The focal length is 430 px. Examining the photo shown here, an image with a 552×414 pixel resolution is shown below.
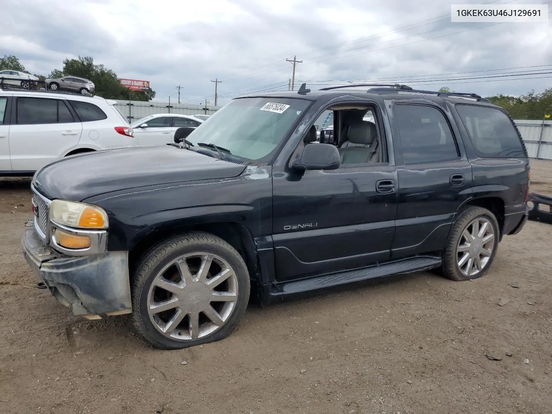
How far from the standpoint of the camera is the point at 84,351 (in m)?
2.95

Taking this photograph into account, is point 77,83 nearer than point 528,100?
Yes

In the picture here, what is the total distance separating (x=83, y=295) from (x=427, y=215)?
2.98m

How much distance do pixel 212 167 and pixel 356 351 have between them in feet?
5.53

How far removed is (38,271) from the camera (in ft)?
9.09

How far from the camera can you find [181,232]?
2990 millimetres

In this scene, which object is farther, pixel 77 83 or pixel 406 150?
pixel 77 83

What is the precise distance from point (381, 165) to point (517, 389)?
75.5 inches

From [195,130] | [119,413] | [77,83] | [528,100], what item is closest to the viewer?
[119,413]

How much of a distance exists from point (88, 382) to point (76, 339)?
549 millimetres

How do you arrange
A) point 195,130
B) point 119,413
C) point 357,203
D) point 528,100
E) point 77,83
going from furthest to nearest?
1. point 528,100
2. point 77,83
3. point 195,130
4. point 357,203
5. point 119,413

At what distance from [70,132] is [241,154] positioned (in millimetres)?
5275

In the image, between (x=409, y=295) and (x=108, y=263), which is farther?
(x=409, y=295)

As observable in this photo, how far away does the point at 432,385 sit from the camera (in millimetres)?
2764

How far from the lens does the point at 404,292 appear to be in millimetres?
4242

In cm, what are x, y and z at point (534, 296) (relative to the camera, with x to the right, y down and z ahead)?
(257, 89, 429)

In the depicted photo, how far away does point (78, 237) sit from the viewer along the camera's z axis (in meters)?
2.62

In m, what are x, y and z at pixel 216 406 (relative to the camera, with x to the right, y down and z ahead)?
(-0.34, 1.15, 2.49)

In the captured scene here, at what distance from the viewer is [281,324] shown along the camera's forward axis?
11.4 feet

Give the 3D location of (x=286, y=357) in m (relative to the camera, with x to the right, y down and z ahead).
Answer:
(0.07, 1.05, 3.02)

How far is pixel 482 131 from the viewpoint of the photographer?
4.58 metres

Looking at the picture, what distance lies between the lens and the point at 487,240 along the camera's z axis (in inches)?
183

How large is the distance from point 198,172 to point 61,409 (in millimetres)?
1619
